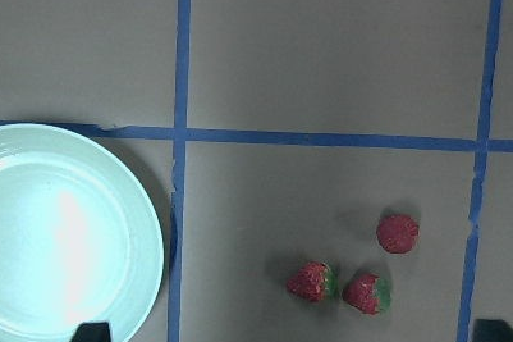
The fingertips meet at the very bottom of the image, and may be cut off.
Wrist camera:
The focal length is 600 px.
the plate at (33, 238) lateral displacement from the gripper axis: 7.2 inches to the left.
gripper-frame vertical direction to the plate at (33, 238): Down.
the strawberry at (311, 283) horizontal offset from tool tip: 1.2 inches to the right.
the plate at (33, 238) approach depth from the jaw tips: 11.7 inches.
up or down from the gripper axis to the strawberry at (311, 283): Down.
